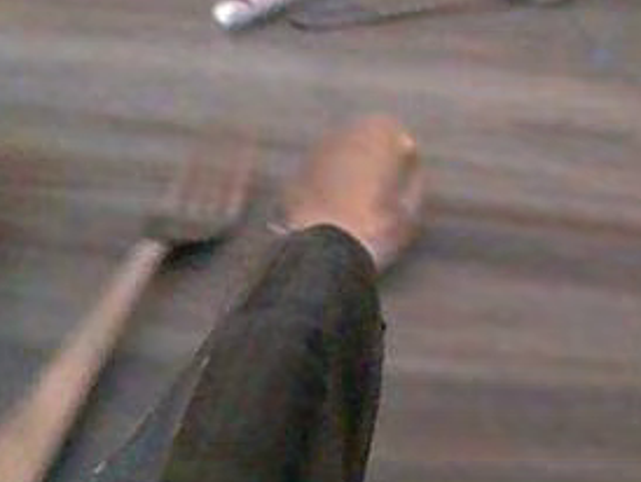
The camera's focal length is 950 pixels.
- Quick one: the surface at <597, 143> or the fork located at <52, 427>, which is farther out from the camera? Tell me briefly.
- The surface at <597, 143>.
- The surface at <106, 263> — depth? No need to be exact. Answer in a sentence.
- The depth is 26 cm.
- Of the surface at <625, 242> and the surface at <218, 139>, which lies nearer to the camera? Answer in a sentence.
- The surface at <625, 242> is nearer the lens.
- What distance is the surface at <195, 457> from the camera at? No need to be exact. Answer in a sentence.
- I'd estimate 6 cm.
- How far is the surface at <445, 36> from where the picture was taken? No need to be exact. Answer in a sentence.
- The surface at <445, 36> sits about 44 cm away.
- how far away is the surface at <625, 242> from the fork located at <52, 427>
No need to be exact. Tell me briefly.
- Estimated: 17 cm.
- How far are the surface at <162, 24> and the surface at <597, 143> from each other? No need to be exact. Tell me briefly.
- 21 cm or so.
